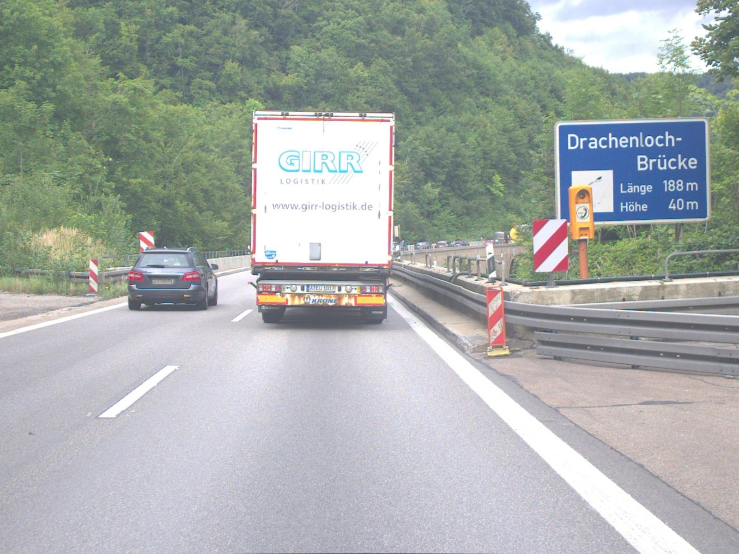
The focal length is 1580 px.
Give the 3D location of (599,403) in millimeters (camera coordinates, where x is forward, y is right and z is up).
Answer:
(15425, 2238, -1223)

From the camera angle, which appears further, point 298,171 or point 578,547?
point 298,171

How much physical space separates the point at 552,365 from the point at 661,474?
31.4 ft

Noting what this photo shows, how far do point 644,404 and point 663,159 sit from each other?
53.2ft

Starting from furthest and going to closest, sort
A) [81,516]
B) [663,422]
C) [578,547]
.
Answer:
[663,422] > [81,516] > [578,547]

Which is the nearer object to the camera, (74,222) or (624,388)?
(624,388)

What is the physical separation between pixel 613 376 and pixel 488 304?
9.06 m

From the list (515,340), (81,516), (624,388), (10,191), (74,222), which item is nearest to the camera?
(81,516)

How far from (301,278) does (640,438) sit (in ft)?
51.5

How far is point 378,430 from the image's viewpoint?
43.0ft

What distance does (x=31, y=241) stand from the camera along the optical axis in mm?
55777

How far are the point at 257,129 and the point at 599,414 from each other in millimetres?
14099

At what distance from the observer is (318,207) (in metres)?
27.5

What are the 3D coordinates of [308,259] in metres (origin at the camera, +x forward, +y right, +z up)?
(27.67, -1.06, 0.30)

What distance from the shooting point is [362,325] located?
96.6 feet

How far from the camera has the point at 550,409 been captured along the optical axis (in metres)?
14.9

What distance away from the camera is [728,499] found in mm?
9633

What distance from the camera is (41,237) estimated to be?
55723 mm

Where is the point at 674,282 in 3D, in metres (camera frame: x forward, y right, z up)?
(22.88, 4.40, -0.08)

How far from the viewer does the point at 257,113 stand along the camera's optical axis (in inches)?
1083

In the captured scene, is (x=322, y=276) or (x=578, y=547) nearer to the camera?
(x=578, y=547)

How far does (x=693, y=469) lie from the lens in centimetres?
1085

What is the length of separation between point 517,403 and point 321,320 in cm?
1562
